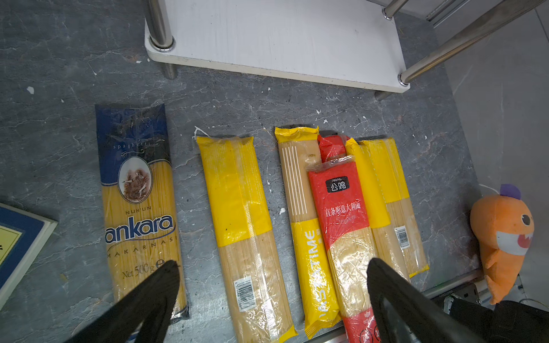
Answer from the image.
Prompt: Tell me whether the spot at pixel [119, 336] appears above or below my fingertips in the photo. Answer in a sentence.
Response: In the photo, the spot at pixel [119, 336] is below the fingertips.

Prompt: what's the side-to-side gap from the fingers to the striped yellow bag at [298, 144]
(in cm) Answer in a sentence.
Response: The TCP must translate sideways to align with the striped yellow bag at [298, 144], by 5 cm to the right.

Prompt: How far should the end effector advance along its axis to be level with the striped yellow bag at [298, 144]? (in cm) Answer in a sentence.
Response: Looking down the gripper's axis, the fingertips are behind the striped yellow bag at [298, 144] by 26 cm.

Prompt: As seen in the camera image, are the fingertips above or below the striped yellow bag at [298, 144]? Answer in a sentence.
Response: The fingertips appear below the striped yellow bag at [298, 144] in the camera image.

